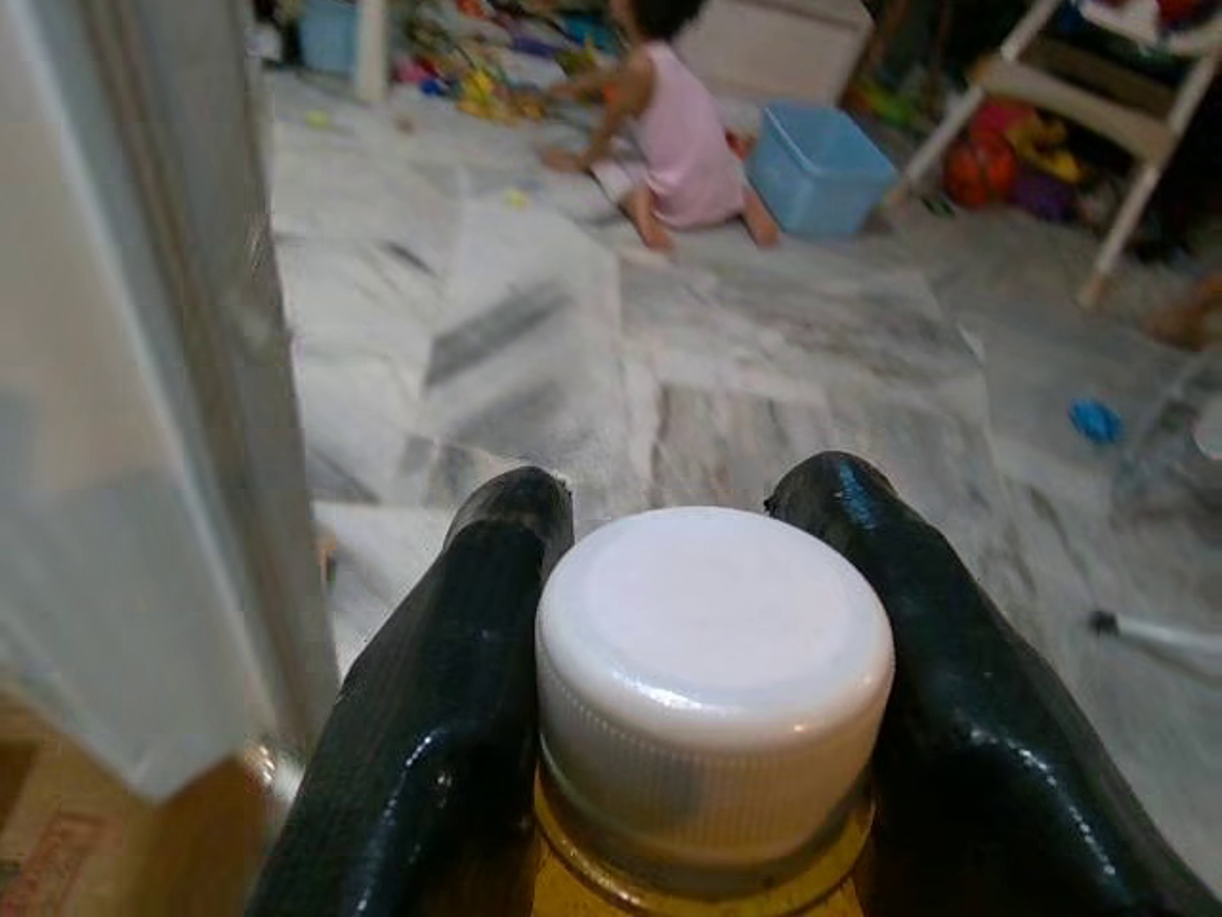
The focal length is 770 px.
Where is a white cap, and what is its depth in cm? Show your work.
Position in the image: (715, 648)
Edge pixels: (715, 509), (715, 866)
Size in pixels = 866 - 509 = 357 px
True size ≈ 3.0 cm
Distance = focal length · true size / size in pixels = 770 · 3.0 / 357 = 6.5 cm
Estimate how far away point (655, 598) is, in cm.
6.3
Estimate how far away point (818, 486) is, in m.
0.086
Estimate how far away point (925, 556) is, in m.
0.070
